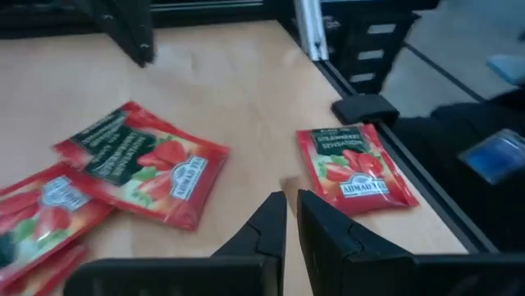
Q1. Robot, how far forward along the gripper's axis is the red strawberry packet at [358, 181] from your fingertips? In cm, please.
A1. 6 centimetres

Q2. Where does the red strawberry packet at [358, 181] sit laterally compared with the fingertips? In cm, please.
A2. right: 5 centimetres

